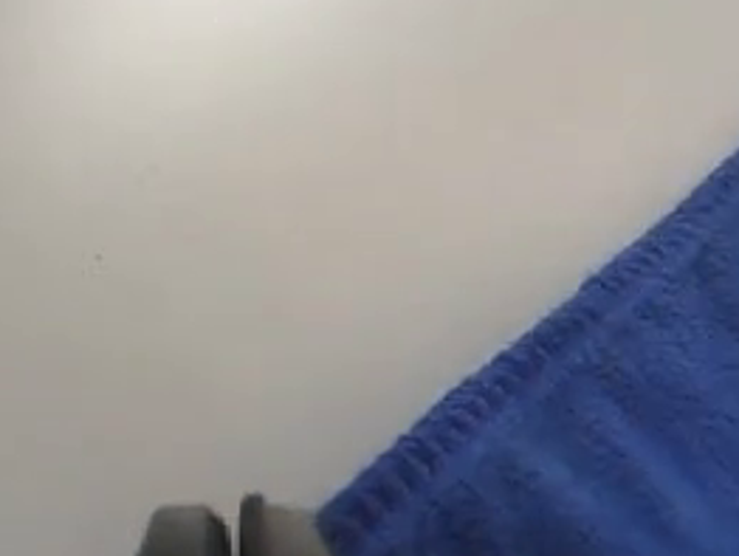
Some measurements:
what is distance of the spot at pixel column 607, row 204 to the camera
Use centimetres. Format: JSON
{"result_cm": 25.6}
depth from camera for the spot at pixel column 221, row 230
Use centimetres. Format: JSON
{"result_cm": 21.9}
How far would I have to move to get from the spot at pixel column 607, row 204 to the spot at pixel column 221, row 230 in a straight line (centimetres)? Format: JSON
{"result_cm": 7.6}
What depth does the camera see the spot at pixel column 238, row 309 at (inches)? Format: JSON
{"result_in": 8.4}
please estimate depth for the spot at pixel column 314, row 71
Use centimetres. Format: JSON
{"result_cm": 24.3}
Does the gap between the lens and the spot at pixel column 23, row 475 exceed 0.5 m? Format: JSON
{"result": false}
